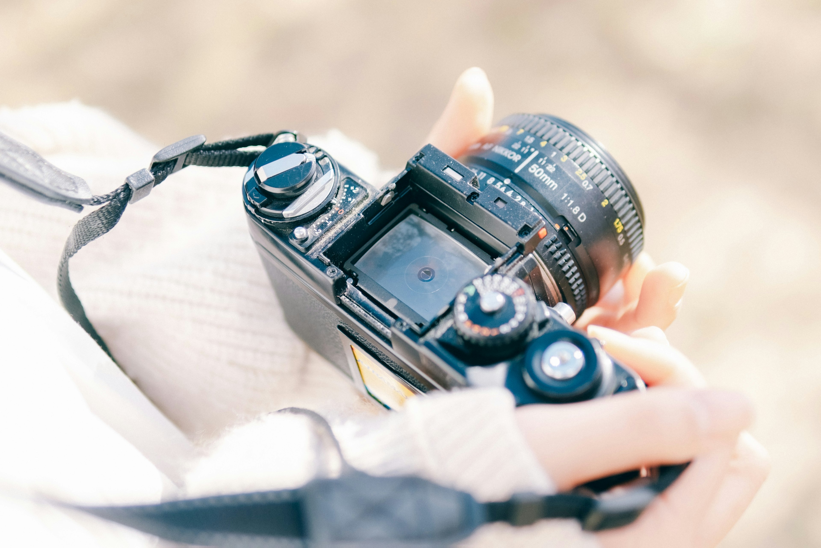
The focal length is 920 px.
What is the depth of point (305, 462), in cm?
23.5
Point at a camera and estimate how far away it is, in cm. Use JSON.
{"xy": [452, 262], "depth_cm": 28.7}
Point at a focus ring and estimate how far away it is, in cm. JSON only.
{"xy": [592, 172], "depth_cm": 30.9}
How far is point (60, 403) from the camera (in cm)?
26.3
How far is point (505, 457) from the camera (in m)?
0.221
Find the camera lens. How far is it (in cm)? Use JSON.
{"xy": [566, 200], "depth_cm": 30.2}
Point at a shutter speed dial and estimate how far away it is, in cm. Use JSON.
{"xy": [494, 312], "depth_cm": 25.5}
